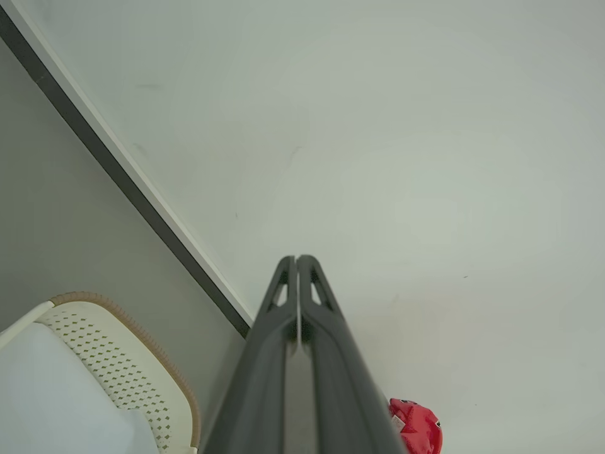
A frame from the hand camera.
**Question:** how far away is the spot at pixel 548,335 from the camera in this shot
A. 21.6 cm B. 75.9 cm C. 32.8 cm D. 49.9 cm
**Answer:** B.

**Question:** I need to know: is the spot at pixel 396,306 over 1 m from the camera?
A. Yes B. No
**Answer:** B.

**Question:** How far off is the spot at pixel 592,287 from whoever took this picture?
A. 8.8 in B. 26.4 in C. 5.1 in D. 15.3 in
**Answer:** B.

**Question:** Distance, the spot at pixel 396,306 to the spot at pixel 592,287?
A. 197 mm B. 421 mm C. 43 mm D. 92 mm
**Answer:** B.

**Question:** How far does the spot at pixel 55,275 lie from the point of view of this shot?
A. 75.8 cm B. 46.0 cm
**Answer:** B.

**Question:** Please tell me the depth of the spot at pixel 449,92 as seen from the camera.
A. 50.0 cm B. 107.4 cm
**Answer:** A.

